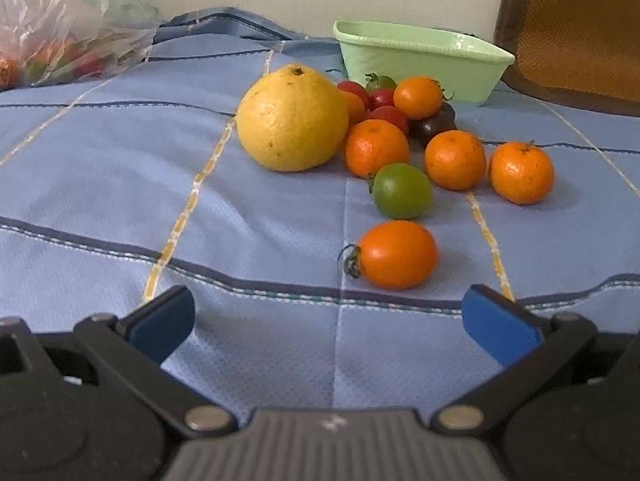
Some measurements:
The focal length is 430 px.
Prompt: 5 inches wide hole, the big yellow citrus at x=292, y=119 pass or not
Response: yes

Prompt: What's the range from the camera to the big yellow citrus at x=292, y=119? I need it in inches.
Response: 9.1 inches

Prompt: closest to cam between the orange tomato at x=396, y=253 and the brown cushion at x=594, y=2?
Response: the orange tomato

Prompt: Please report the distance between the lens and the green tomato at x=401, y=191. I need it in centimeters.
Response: 21.4 centimeters

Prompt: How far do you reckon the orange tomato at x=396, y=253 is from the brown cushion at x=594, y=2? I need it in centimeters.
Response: 57.5 centimeters

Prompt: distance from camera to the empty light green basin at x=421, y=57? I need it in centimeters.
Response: 35.9 centimeters

